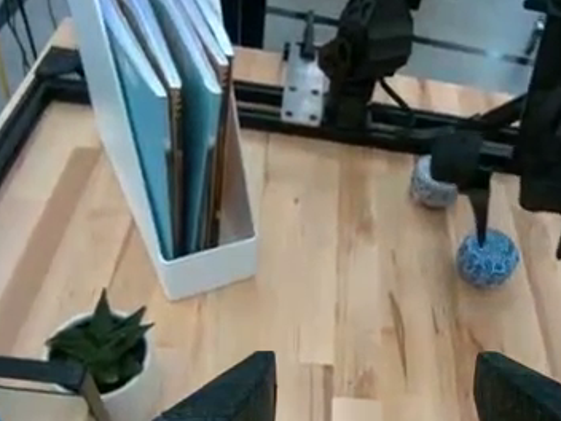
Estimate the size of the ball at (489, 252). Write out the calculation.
Physical size ≈ 6.5 cm
Edge pixels: (473, 285), (500, 232)
Size in the image = sqrt((500 - 473)^2 + (285 - 232)^2) = 59 px
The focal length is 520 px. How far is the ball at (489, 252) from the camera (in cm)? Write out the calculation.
Distance from the camera = focal length * physical size / size in the image = 520 * 6.5 / 59 = 57.3 cm
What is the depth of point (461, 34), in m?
2.64
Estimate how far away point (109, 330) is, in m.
0.38
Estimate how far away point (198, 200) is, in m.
0.41
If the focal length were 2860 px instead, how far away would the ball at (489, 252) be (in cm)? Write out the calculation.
Distance from the camera = focal length * physical size / size in the image = 2860 * 6.5 / 59 = 315.1 cm
